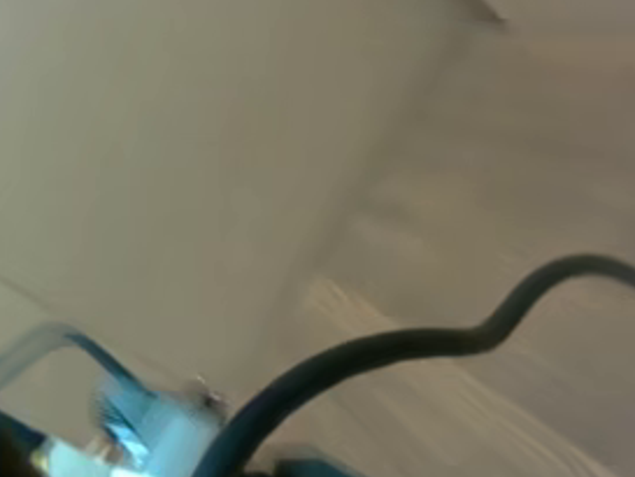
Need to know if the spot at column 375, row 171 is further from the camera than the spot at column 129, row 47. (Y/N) Y
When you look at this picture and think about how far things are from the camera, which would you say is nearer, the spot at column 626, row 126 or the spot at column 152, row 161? The spot at column 626, row 126
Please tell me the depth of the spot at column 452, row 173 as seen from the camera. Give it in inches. 36.4 in
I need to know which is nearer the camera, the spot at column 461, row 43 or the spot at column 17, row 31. The spot at column 17, row 31
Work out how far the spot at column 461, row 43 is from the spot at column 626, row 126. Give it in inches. 13.2 in
